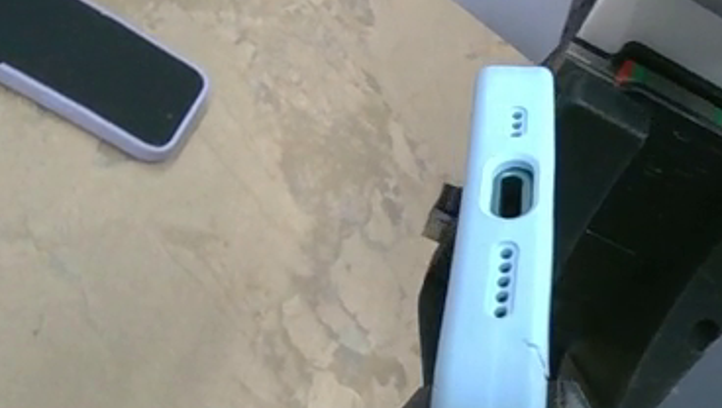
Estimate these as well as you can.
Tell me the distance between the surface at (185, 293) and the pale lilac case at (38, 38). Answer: 153 mm
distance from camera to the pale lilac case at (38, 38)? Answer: 481 mm
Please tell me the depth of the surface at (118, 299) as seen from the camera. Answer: 428 mm
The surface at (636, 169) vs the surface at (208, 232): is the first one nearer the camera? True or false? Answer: true
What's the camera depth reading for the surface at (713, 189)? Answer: 196 mm
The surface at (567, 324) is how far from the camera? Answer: 236 mm
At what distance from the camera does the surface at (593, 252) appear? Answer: 220 mm
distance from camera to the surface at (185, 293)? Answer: 448 mm
